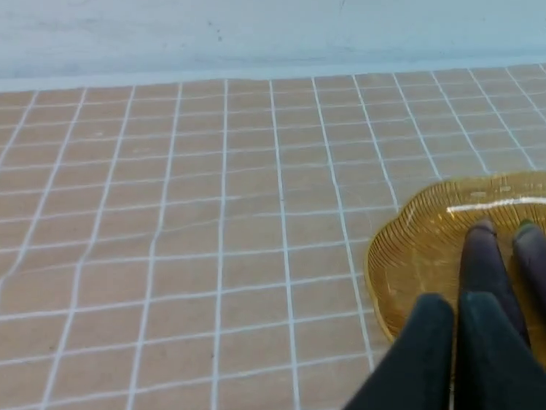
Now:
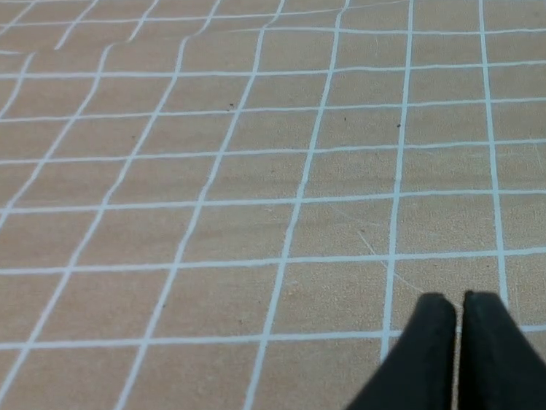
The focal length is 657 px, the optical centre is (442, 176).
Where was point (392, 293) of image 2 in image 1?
out of view
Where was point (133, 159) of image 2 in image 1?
out of view
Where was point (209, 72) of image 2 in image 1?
[27, 313]
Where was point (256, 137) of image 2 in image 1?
[78, 382]
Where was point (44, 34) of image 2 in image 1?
out of view
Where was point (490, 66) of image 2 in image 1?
[293, 284]
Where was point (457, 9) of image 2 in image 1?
[262, 227]
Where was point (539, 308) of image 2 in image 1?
out of view
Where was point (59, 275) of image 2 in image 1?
out of view
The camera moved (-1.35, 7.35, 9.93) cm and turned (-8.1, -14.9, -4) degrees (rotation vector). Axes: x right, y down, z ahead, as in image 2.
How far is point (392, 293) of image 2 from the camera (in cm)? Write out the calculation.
In image 1: out of view, so can't triangulate
Estimated depth ≈ 27.5 cm
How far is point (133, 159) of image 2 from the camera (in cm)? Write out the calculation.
In image 1: out of view, so can't triangulate
Estimated depth ≈ 35.3 cm
